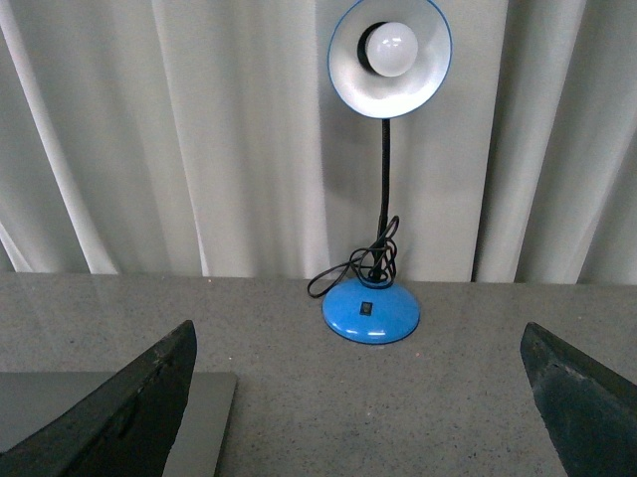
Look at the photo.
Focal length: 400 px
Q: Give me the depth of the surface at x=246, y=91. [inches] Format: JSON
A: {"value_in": 20.6}
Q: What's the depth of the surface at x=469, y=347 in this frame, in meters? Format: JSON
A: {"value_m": 0.504}
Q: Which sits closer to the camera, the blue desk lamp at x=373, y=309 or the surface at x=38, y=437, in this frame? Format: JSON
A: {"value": "surface at x=38, y=437"}
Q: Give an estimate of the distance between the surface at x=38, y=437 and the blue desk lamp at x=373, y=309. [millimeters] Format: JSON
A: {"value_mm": 485}
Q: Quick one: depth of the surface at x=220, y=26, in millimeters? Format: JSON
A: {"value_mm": 473}
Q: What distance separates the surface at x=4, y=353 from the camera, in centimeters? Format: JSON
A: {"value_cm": 50.5}
